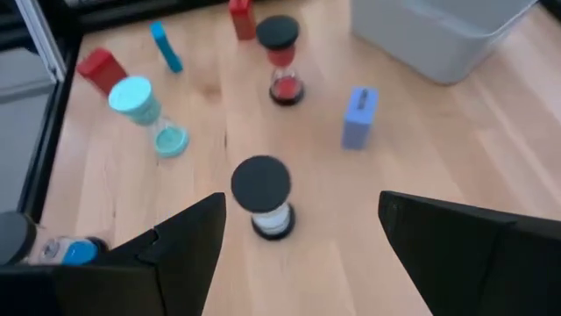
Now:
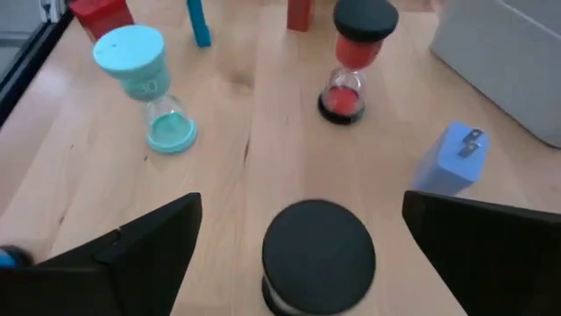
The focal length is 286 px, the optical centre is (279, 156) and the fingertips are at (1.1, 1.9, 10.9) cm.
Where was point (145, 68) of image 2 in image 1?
[144, 104]
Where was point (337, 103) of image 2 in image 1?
[280, 92]
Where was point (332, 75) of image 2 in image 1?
[273, 73]
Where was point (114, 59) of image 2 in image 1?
[122, 103]
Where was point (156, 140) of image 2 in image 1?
[161, 149]
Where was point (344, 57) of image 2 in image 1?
[274, 61]
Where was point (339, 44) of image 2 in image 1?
[268, 53]
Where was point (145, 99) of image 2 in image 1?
[147, 124]
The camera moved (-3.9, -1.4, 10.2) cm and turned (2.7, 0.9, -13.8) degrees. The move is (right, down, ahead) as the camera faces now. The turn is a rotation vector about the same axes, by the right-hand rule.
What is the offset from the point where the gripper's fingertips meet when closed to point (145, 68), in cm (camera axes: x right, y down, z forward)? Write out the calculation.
Same point in image 1: (144, 104)
Lens distortion: small
Corrected for the turn = (144, 104) rotated by (-2.7, -0.9, 13.8) degrees = (155, 86)
Parallax in y = 86 − 68 = 18 px
Pixels from centre = 86 − 156 = -70 px
Depth = (focal length × move down − pixels from centre × move ahead) ÷ parallax = (286 × (-1.4) − (-70) × 10.2) ÷ 18 = (-400.4 − (-714)) ÷ 18 = 313.6 ÷ 18 = 17.4 cm
Right of the camera = (x − centre x) × depth ÷ focal length = (145 − 279) × 17.4 ÷ 286 = -8.2 cm
Down from the camera = (y − centre y) × depth ÷ focal length = (68 − 156) × 17.4 ÷ 286 = -5.4 cm
From the fingertips = (right, down, depth) − fingertips = (-8.2, -5.4, 17.4) − (1.1, 1.9, 10.9) = (-9.3, -7.3, 6.5) cm
Between the fingers? no
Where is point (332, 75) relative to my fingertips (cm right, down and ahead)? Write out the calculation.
Same point in image 1: (273, 73)
Lens distortion: small
Corrected for the turn = (273, 73) rotated by (-2.7, -0.9, 13.8) degrees = (287, 88)
Parallax in x = 287 − 332 = -45 px
Pixels from centre = 287 − 279 = 8 px
Depth = (focal length × move right − pixels from centre × move ahead) ÷ parallax = (286 × (-3.9) − 8 × 10.2) ÷ (-45) = (-1115.4 − 81.6) ÷ (-45) = -1197 ÷ (-45) = 26.6 cm
Right of the camera = (x − centre x) × depth ÷ focal length = (332 − 279) × 26.6 ÷ 286 = 4.9 cm
Down from the camera = (y − centre y) × depth ÷ focal length = (75 − 156) × 26.6 ÷ 286 = -7.5 cm
From the fingertips = (right, down, depth) − fingertips = (4.9, -7.5, 26.6) − (1.1, 1.9, 10.9) = (3.8, -9.4, 15.7) cm
Between the fingers? no
